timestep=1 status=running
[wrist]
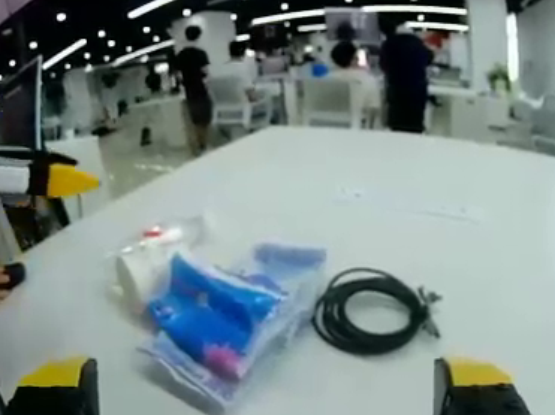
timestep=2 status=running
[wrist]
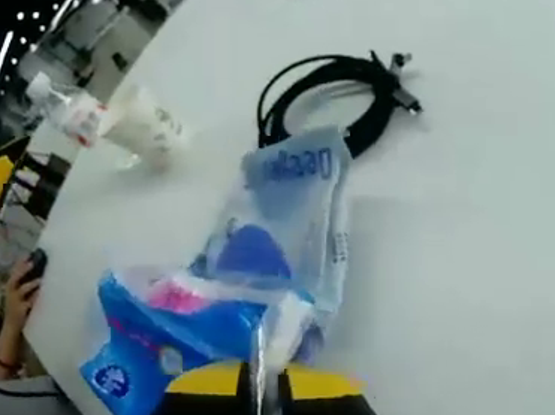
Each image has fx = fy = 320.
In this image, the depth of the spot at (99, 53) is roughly 4.095 meters.
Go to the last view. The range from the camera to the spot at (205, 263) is 0.213 meters.
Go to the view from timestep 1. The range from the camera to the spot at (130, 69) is 4.907 meters.
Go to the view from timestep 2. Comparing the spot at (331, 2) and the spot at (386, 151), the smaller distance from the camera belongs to the spot at (386, 151).
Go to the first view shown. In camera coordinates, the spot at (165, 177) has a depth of 0.793 meters.
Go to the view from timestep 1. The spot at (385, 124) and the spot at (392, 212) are 2.499 meters apart.
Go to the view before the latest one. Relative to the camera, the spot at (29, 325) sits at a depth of 0.299 meters.
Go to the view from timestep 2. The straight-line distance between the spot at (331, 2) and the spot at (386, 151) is 0.256 meters.
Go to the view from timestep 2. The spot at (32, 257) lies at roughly 0.429 meters from the camera.
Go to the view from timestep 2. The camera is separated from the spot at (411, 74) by 0.208 meters.
